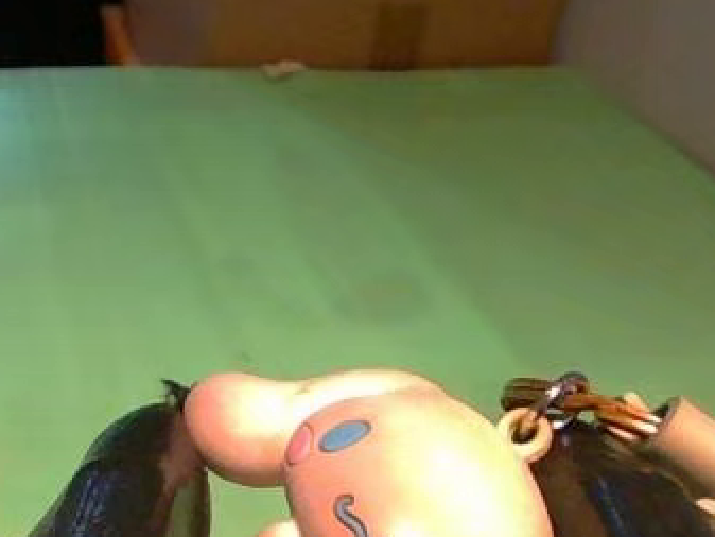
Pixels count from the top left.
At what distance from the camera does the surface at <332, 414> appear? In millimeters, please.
roughly 79 millimeters
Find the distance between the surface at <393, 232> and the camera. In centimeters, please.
roughly 51.4 centimeters
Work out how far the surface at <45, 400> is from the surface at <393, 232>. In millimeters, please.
roughly 230 millimeters
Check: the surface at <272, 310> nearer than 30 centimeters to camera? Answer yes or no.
no
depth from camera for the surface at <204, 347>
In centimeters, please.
roughly 40.7 centimeters
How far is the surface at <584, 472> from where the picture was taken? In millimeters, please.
roughly 75 millimeters
